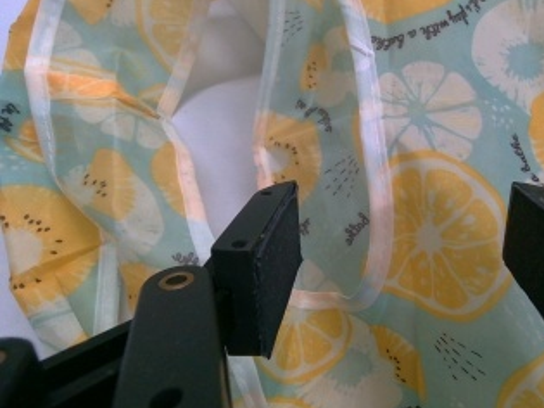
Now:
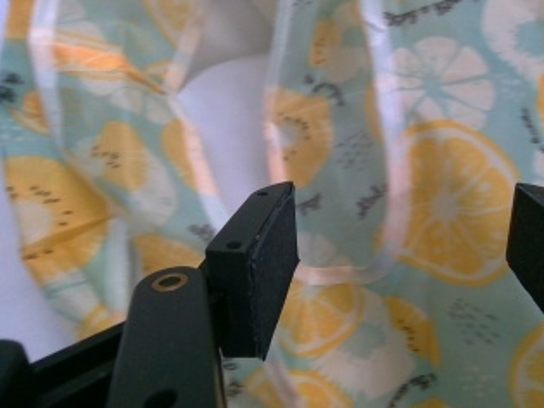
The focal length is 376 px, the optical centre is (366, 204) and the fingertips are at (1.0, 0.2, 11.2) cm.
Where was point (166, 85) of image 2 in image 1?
[160, 109]
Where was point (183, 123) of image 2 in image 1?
[176, 147]
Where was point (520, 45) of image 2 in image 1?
[511, 69]
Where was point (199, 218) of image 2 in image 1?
[185, 245]
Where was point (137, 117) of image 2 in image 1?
[128, 143]
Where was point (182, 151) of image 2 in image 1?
[172, 175]
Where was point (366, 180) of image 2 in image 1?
[354, 206]
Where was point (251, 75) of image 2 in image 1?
[244, 96]
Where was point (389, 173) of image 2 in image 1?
[373, 203]
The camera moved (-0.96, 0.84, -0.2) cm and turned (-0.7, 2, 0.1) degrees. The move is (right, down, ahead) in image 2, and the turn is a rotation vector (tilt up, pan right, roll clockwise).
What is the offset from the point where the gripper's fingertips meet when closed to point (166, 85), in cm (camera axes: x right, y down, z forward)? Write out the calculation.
Same point in image 1: (160, 109)
Lens distortion: small
Corrected for the turn = (160, 109) rotated by (0.7, -2, -0.1) degrees = (142, 103)
Parallax in x = 142 − 166 = -24 px
Pixels from centre = 142 − 366 = -224 px
Depth = (focal length × move right − pixels from centre × move ahead) ÷ parallax = (376 × (-0.96) − (-224) × (-0.2)) ÷ (-24) = (-360.96 − 44.8) ÷ (-24) = -405.76 ÷ (-24) = 16.9 cm
Right of the camera = (x − centre x) × depth ÷ focal length = (166 − 366) × 16.9 ÷ 376 = -9.0 cm
Down from the camera = (y − centre y) × depth ÷ focal length = (85 − 204) × 16.9 ÷ 376 = -5.3 cm
From the fingertips = (right, down, depth) − fingertips = (-9.0, -5.3, 16.9) − (1.0, 0.2, 11.2) = (-10.0, -5.5, 5.7) cm
Would the fingertips close on that exact spot? no
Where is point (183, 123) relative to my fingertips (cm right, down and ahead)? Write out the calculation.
Same point in image 1: (176, 147)
Lens distortion: small
Corrected for the turn = (176, 147) rotated by (0.7, -2, -0.1) degrees = (159, 142)
Parallax in x = 159 − 183 = -24 px
Pixels from centre = 159 − 366 = -207 px
Depth = (focal length × move right − pixels from centre × move ahead) ÷ parallax = (376 × (-0.96) − (-207) × (-0.2)) ÷ (-24) = (-360.96 − 41.4) ÷ (-24) = -402.36 ÷ (-24) = 16.8 cm
Right of the camera = (x − centre x) × depth ÷ focal length = (183 − 366) × 16.8 ÷ 376 = -8.2 cm
Down from the camera = (y − centre y) × depth ÷ focal length = (123 − 204) × 16.8 ÷ 376 = -3.6 cm
From the fingertips = (right, down, depth) − fingertips = (-8.2, -3.6, 16.8) − (1.0, 0.2, 11.2) = (-9.2, -3.8, 5.6) cm
Would the fingertips close on that exact spot? no
